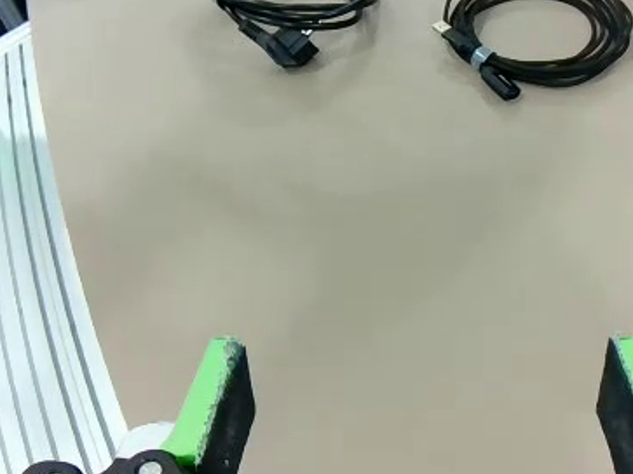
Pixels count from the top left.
larger camera distance the spot at pixel (154,352) or the spot at pixel (522,16) = spot at pixel (522,16)
the spot at pixel (513,229) camera distance (m) = 0.396
estimated depth of the spot at pixel (190,155) (m) = 0.496
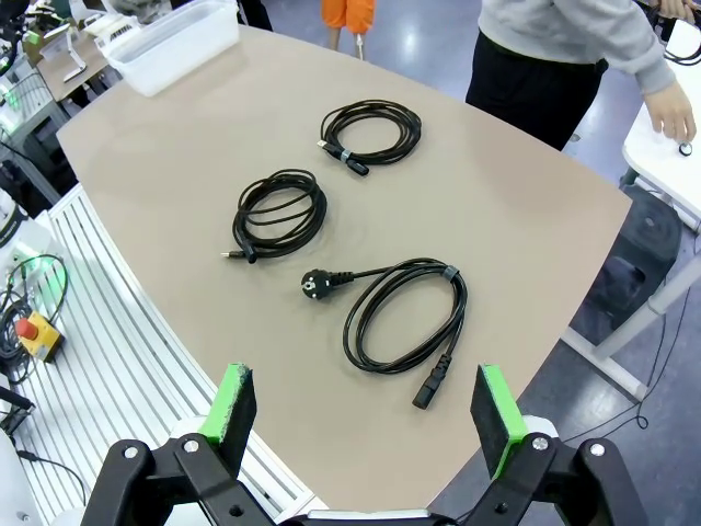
larger camera distance the spot at pixel (221,18) or the spot at pixel (533,172) = spot at pixel (221,18)
the spot at pixel (268,223) camera distance (m) = 0.497
estimated depth of the spot at pixel (90,114) (m) = 0.824
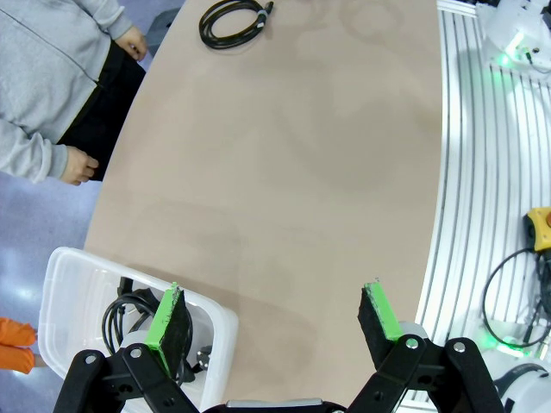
larger camera distance the spot at pixel (221,330) or the spot at pixel (278,123) = spot at pixel (278,123)
the spot at pixel (305,290) camera distance (m) = 0.428
estimated depth of the spot at pixel (448,58) (m) = 0.612
